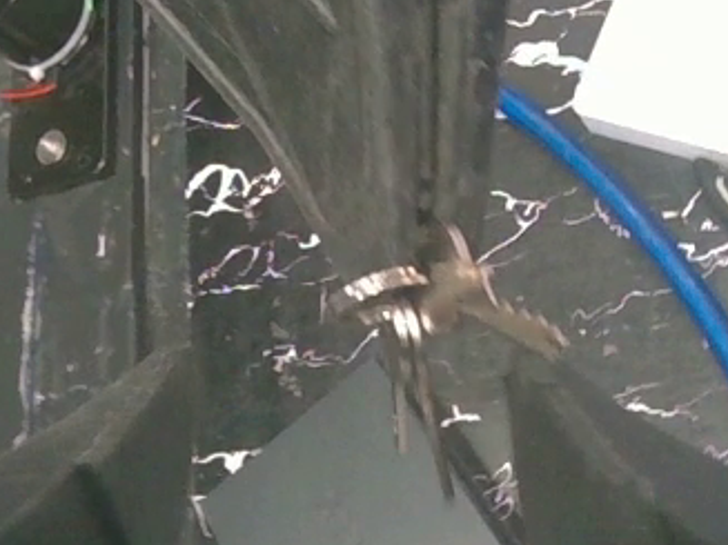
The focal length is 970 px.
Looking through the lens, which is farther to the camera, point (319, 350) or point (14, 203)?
point (14, 203)

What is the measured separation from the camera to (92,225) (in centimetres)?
51.1

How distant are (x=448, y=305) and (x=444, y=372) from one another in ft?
0.923

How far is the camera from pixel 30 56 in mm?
522

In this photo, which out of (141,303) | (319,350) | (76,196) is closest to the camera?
(319,350)

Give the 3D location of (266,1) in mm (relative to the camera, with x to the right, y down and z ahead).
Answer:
(-13, -36, 128)

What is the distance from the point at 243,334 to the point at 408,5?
0.352 metres

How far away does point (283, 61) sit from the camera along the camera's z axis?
0.419 ft

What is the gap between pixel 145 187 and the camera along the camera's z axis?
50.1cm

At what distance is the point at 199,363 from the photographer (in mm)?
459

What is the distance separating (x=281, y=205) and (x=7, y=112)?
20.4 cm

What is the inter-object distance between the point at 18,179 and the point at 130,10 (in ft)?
0.372

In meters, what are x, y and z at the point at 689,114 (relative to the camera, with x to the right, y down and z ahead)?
(0.122, -0.060, 0.360)

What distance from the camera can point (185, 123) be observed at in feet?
1.635

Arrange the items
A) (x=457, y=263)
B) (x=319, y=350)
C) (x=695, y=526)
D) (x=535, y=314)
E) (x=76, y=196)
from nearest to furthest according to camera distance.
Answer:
(x=695, y=526) → (x=457, y=263) → (x=535, y=314) → (x=319, y=350) → (x=76, y=196)

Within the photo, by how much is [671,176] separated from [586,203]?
35 millimetres

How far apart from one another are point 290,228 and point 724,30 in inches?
8.15

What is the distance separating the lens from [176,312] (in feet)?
1.553

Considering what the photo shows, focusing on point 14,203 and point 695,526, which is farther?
point 14,203

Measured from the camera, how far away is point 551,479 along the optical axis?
0.120 m

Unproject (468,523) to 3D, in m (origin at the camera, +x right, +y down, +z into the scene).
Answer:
(0.039, 0.093, 0.360)

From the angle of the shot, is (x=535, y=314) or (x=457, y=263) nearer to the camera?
(x=457, y=263)

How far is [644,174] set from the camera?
15.17 inches
